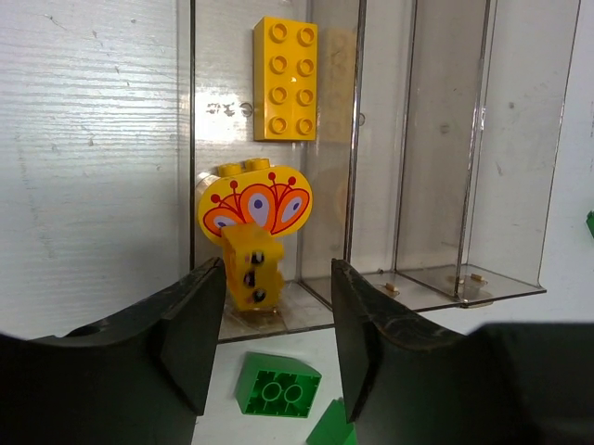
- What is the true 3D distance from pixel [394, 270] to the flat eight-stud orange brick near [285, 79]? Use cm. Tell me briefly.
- Straight line: 16.3 cm.
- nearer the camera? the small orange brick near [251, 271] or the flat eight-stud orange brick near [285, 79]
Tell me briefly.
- the small orange brick
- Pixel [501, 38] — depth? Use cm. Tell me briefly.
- Maybe 28.1 cm.
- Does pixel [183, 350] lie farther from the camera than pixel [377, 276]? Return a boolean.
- False
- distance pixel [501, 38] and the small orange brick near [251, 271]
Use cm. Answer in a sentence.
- I'd say 27.3 cm.
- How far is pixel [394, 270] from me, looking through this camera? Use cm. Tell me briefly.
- Depth: 28.0 cm.
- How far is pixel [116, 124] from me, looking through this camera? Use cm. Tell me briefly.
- Looks like 19.2 cm.
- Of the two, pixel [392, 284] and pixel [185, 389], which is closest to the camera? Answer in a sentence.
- The nearer one is pixel [185, 389].
